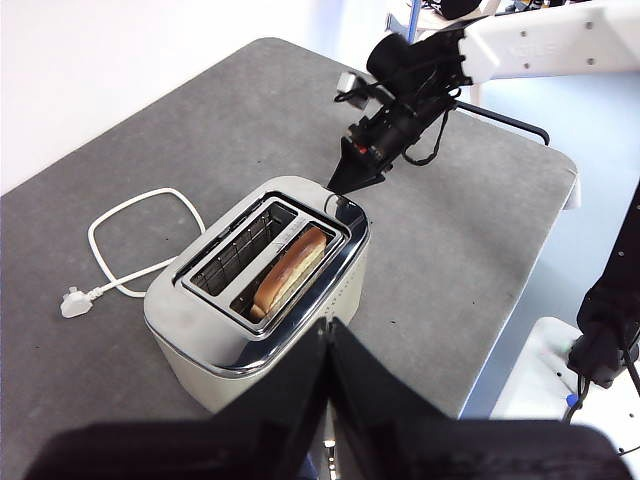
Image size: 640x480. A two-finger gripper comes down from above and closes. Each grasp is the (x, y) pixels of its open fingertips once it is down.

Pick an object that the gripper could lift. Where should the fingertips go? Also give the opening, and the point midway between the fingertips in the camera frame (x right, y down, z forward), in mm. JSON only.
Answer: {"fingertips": [[274, 258], [316, 282]], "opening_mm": 53, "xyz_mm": [-33, 31, 465]}

